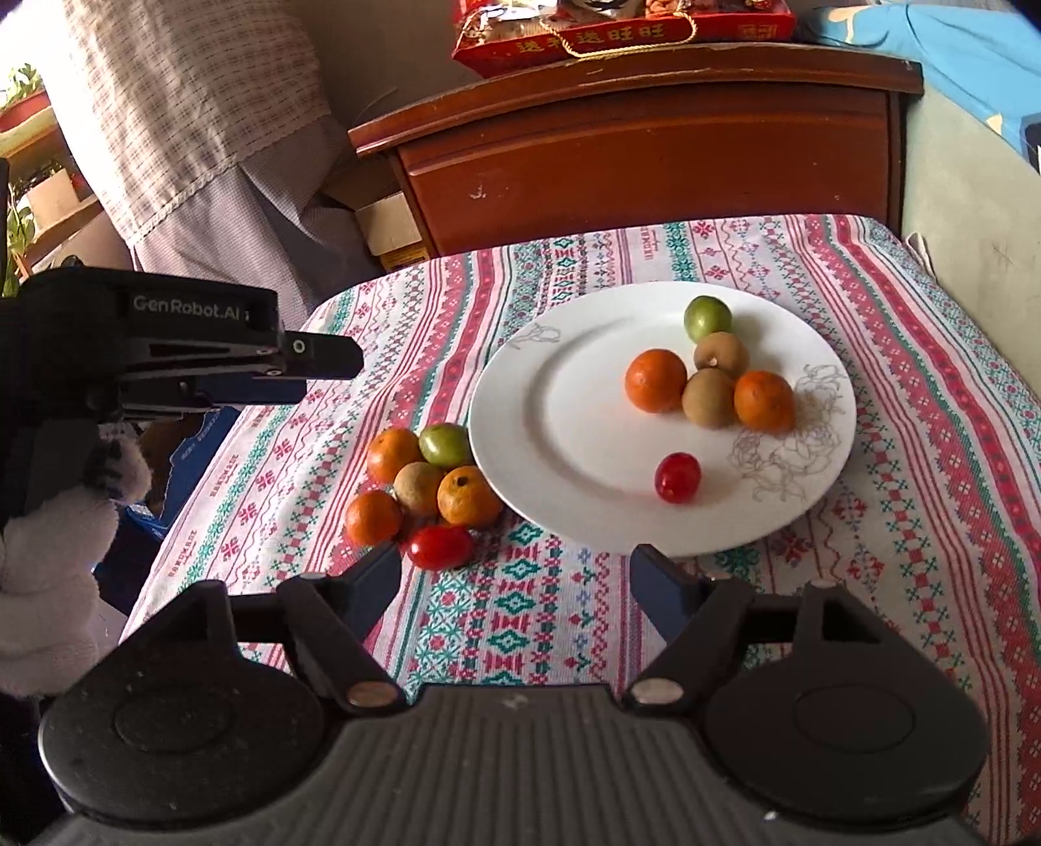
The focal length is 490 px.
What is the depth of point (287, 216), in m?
0.506
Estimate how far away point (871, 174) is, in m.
0.280
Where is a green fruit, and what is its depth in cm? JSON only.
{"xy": [706, 315], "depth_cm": 24.9}
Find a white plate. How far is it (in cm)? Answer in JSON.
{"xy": [561, 444], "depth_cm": 24.3}
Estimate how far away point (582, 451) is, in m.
0.237
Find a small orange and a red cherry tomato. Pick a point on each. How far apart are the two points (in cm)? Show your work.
Small orange: at (764, 401), depth ≈ 19.8 cm
Red cherry tomato: at (677, 477), depth ≈ 19.1 cm
Offset in the image plane ≈ 5.6 cm
Depth offset = 19.8 - 19.1 = 0.7 cm
Distance = √(offset in the image plane² + depth offset²) = √(5.6² + 0.7²) = 5.6 cm
